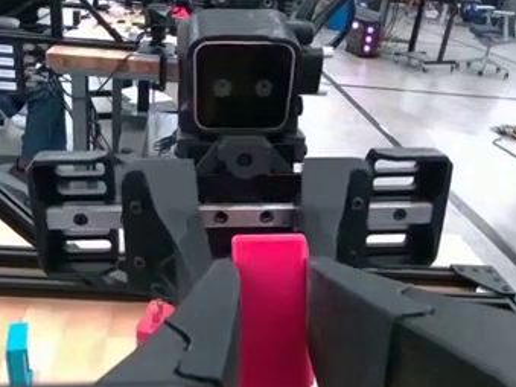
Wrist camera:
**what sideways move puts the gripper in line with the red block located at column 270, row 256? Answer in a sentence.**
The left/right gap between the gripper fingers and the red block located at column 270, row 256 measures 0.002m to the left.

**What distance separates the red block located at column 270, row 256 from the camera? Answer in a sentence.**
The distance between the camera and the red block located at column 270, row 256 comes out to 0.103m.

